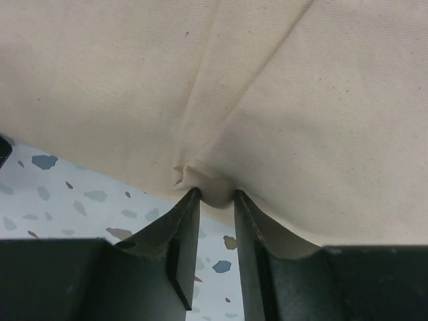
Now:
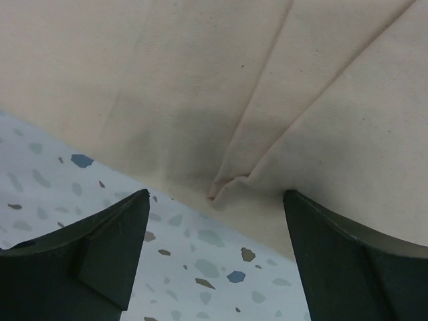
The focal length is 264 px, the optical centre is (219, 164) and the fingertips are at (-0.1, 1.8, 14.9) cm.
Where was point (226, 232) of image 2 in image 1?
[205, 221]
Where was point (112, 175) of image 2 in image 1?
[78, 174]
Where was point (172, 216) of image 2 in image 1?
[149, 211]
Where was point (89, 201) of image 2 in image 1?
[58, 205]
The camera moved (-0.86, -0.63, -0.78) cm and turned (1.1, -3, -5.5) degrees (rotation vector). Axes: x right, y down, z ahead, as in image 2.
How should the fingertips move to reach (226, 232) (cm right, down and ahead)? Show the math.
Same point in image 1: (205, 221)
Lens distortion: small
With the camera's turn undone = (205, 221) rotated by (-1.1, 3, 5.5) degrees = (213, 225)
Disparity in x = 213 - 226 = -13 px
Pixels from centre = 213 - 219 = -6 px
Depth = (focal length × move right - pixels from centre × move ahead) / disparity = (264 × (-0.86) - (-6) × (-0.78)) / (-13) = (-227.04 - 4.68) / (-13) = -231.72 / (-13) = 17.8 cm
Right of the camera = (x - centre x) × depth / focal length = (226 - 219) × 17.8 / 264 = 0.5 cm
Down from the camera = (y - centre y) × depth / focal length = (232 - 164) × 17.8 / 264 = 4.6 cm
Offset = (right, down, depth) - fingertips = (0.5, 4.6, 17.8) - (-0.1, 1.8, 14.9) = (0.6, 2.8, 2.9) cm
If I closed now, would that point be between the fingertips? no
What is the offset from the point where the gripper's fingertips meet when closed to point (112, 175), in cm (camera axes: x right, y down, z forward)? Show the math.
Same point in image 1: (78, 174)
Lens distortion: small
With the camera's turn undone = (78, 174) rotated by (-1.1, 3, 5.5) degrees = (95, 166)
Disparity in x = 95 - 112 = -17 px
Pixels from centre = 95 - 219 = -124 px
Depth = (focal length × move right - pixels from centre × move ahead) / disparity = (264 × (-0.86) - (-124) × (-0.78)) / (-17) = (-227.04 - 96.72) / (-17) = -323.76 / (-17) = 19.0 cm
Right of the camera = (x - centre x) × depth / focal length = (112 - 219) × 19.0 / 264 = -7.7 cm
Down from the camera = (y - centre y) × depth / focal length = (175 - 164) × 19.0 / 264 = 0.8 cm
Offset = (right, down, depth) - fingertips = (-7.7, 0.8, 19.0) - (-0.1, 1.8, 14.9) = (-7.6, -1.0, 4.1) cm
If I closed now, would that point be between the fingertips? no
